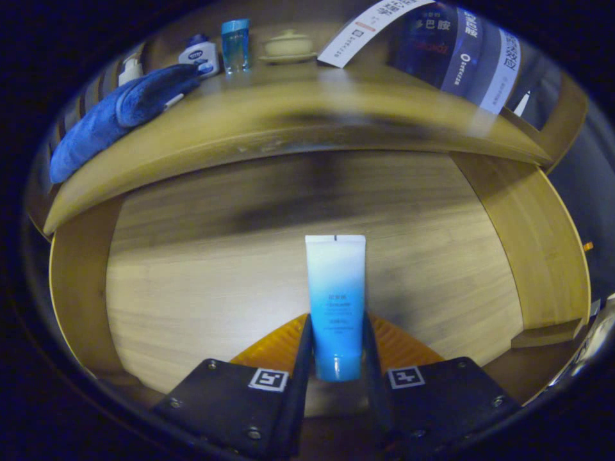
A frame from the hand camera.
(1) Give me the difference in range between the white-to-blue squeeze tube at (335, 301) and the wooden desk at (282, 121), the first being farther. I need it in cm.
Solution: From the viewpoint, the white-to-blue squeeze tube at (335, 301) is farther than the wooden desk at (282, 121) by approximately 3.7 centimeters.
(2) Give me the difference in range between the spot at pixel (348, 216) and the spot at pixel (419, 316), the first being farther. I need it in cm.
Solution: From the viewpoint, the spot at pixel (348, 216) is farther than the spot at pixel (419, 316) by approximately 4.6 centimeters.
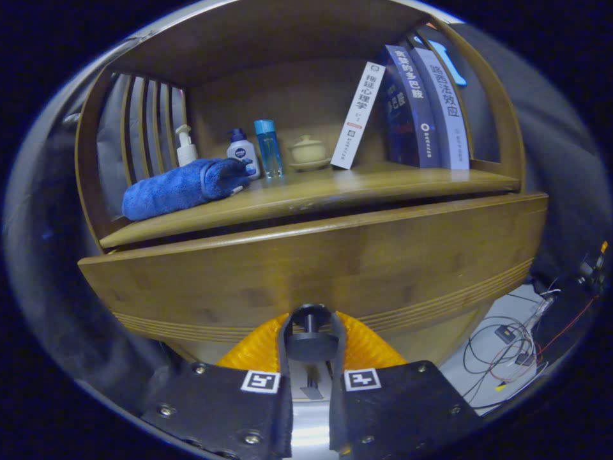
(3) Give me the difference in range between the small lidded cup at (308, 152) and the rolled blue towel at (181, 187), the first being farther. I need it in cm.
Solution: From the viewpoint, the small lidded cup at (308, 152) is farther than the rolled blue towel at (181, 187) by approximately 15.8 centimeters.
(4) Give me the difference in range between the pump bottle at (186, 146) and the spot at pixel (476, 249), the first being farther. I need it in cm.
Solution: From the viewpoint, the pump bottle at (186, 146) is farther than the spot at pixel (476, 249) by approximately 24.0 centimeters.
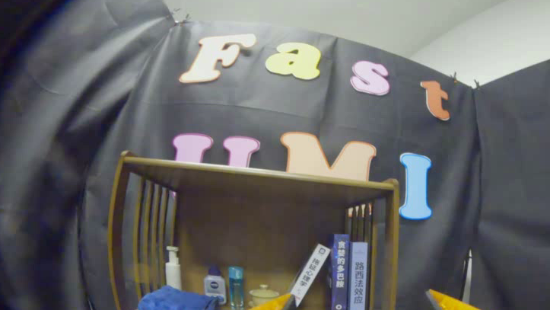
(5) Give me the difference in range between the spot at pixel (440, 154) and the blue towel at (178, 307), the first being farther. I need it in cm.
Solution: From the viewpoint, the spot at pixel (440, 154) is farther than the blue towel at (178, 307) by approximately 52.2 centimeters.
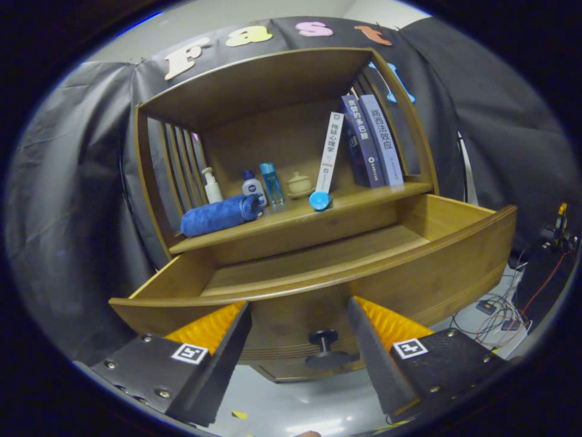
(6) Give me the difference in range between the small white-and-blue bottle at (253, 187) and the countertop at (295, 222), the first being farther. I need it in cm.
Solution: From the viewpoint, the small white-and-blue bottle at (253, 187) is farther than the countertop at (295, 222) by approximately 27.2 centimeters.
